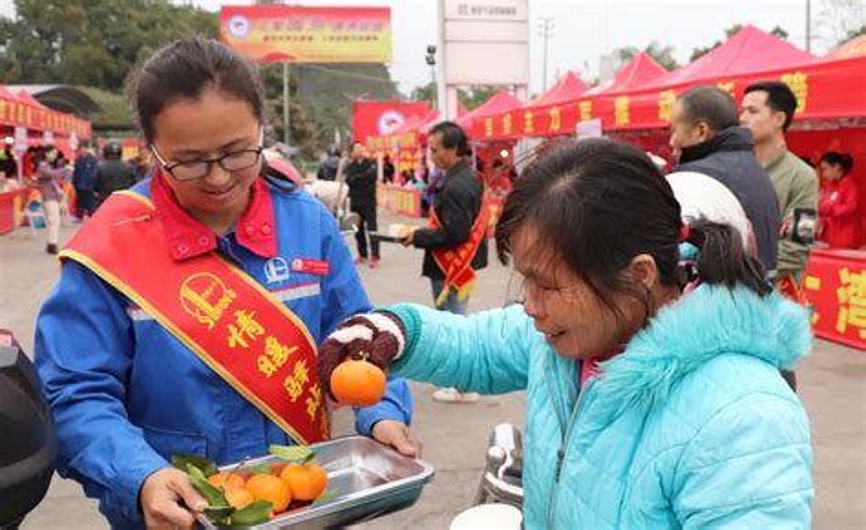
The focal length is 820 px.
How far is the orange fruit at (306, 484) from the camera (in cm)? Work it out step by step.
Edge pixels: (279, 477), (327, 477)
Physical size ≈ 8.2 cm
Apparent size = 327 - 279 = 48 px
Distance = focal length × physical size / apparent size = 820 × 8.2 / 48 = 140.1 cm
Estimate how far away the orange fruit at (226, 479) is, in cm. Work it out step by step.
Edge pixels: (207, 481), (245, 478)
Physical size ≈ 6.1 cm
Apparent size = √((245 - 207)² + (481 - 478)²) = 38 px
Distance = focal length × physical size / apparent size = 820 × 6.1 / 38 = 131.6 cm
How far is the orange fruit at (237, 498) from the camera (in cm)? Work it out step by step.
Edge pixels: (225, 497), (253, 497)
Physical size ≈ 4.5 cm
Apparent size = 253 - 225 = 28 px
Distance = focal length × physical size / apparent size = 820 × 4.5 / 28 = 131.8 cm
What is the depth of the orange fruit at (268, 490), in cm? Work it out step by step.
Edge pixels: (247, 479), (289, 506)
Physical size ≈ 8.2 cm
Apparent size = √((289 - 247)² + (506 - 479)²) = 50 px
Distance = focal length × physical size / apparent size = 820 × 8.2 / 50 = 134.5 cm
